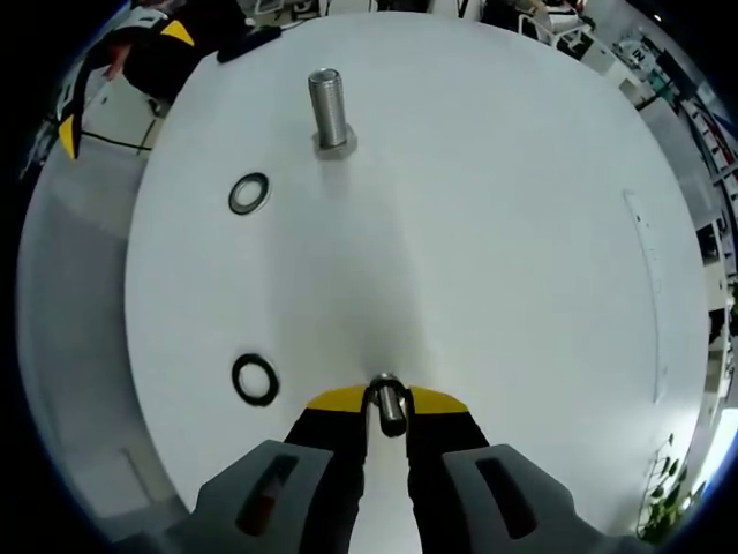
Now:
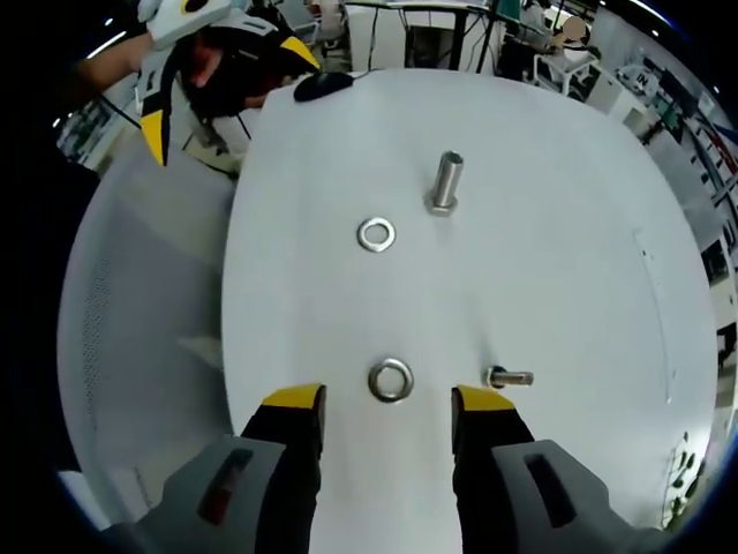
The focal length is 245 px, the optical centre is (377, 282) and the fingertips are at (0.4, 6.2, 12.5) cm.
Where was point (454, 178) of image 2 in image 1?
[336, 103]
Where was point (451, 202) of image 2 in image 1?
[344, 139]
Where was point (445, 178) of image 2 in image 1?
[323, 104]
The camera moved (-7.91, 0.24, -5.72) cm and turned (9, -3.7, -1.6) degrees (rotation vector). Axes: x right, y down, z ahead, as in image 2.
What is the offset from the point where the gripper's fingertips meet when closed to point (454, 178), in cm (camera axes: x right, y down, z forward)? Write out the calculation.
Match in image 1: (336, 103)
Lens distortion: too large to triangulate
Depth ≈ 18.4 cm
Right of the camera ≈ 6.5 cm
Down from the camera ≈ -8.7 cm
Offset = (right, down, depth) - fingertips = (6.5, -8.7, 18.4) - (0.4, 6.2, 12.5) = (6.1, -14.9, 5.9) cm
Between the fingers? no
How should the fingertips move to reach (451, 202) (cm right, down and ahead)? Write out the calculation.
Match in image 1: (344, 139)
Lens distortion: too large to triangulate
Depth ≈ 21.6 cm
Right of the camera ≈ 7.0 cm
Down from the camera ≈ -7.6 cm
Offset = (right, down, depth) - fingertips = (7.0, -7.6, 21.6) - (0.4, 6.2, 12.5) = (6.6, -13.8, 9.1) cm
Between the fingers? no
